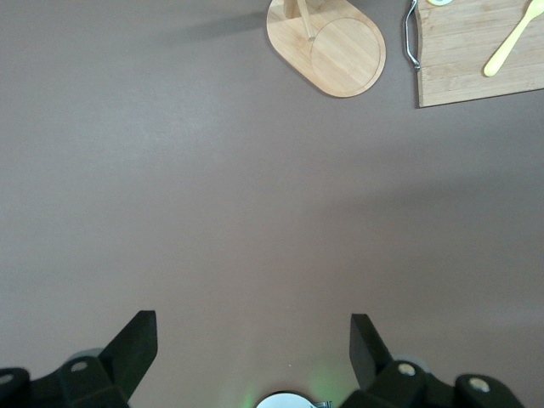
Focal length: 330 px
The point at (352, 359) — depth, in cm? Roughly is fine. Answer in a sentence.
The z-distance from the camera to the point at (352, 359) is 15 centimeters.

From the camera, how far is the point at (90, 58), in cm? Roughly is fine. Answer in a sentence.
The distance between the lens and the point at (90, 58) is 57 centimeters.

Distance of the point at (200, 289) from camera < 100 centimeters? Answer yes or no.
yes

